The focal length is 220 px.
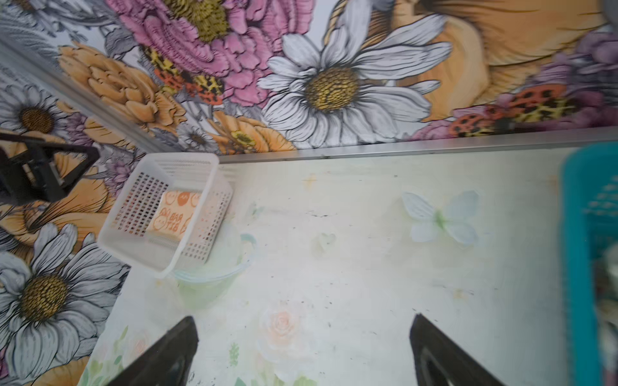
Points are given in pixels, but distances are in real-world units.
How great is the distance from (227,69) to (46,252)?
0.61 m

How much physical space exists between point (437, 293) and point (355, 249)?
0.429ft

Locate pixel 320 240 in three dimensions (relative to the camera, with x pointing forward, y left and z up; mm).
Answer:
(412, -32, -65)

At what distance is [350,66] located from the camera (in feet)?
1.07

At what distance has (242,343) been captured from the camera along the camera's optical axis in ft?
1.31

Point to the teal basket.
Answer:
[582,234]

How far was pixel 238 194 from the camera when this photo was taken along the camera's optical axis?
55.8cm

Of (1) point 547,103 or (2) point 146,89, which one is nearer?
(1) point 547,103

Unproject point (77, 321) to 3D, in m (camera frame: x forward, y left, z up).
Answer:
(0.582, 0.607, -0.294)

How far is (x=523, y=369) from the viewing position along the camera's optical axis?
246 mm

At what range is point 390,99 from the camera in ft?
1.18

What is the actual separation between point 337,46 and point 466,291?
362 millimetres

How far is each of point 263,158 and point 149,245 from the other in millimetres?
403

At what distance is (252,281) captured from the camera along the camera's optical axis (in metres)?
0.44

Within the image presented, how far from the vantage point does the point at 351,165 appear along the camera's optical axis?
0.45 meters

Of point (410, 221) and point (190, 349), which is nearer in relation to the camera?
point (190, 349)

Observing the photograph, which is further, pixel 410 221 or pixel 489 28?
pixel 410 221

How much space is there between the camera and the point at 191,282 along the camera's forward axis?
0.51 m
